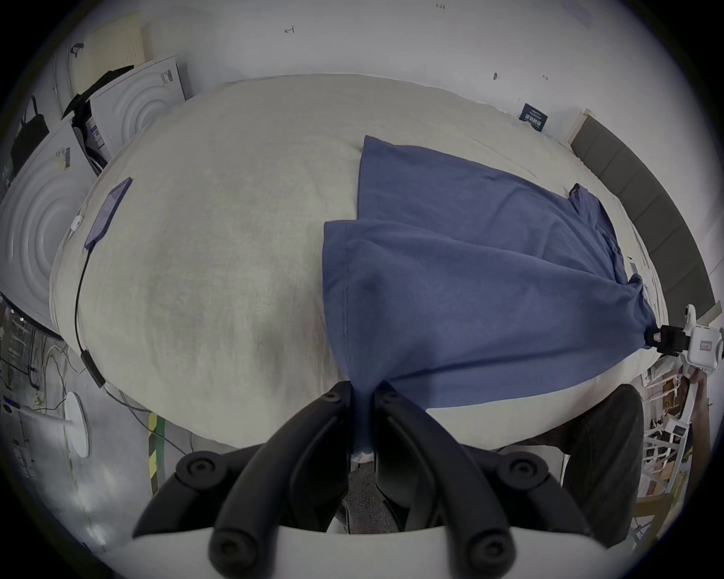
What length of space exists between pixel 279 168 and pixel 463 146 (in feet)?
1.01

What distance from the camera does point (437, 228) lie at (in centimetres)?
19.4

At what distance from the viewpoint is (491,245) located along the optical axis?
0.20m

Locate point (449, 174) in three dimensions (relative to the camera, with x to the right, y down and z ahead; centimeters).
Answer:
(11.2, -14.9, 23.5)

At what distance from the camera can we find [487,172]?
251 mm

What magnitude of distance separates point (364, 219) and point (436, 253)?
0.07m

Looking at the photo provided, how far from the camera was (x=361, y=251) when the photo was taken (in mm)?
154

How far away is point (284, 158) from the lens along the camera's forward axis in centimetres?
23.2

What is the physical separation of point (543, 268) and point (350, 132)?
1.037ft

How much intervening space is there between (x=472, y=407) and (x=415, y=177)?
0.813 feet

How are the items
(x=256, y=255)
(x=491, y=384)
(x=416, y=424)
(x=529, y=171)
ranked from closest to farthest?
(x=416, y=424) → (x=491, y=384) → (x=256, y=255) → (x=529, y=171)

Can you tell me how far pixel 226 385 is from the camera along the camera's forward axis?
138 millimetres

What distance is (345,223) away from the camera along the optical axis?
17.3cm

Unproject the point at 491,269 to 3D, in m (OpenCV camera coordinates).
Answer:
(0.110, -0.018, 0.162)

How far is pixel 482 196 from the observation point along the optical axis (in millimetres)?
225

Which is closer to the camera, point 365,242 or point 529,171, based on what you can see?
point 365,242

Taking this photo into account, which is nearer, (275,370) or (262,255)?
(275,370)

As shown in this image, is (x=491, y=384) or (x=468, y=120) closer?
(x=491, y=384)

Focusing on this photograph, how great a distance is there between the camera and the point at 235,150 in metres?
0.24

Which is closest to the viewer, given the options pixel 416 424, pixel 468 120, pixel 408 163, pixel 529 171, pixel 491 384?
pixel 416 424

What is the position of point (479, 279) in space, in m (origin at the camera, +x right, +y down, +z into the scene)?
(0.097, -0.009, 0.160)

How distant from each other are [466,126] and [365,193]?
0.39 metres

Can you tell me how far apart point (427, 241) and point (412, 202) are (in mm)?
69
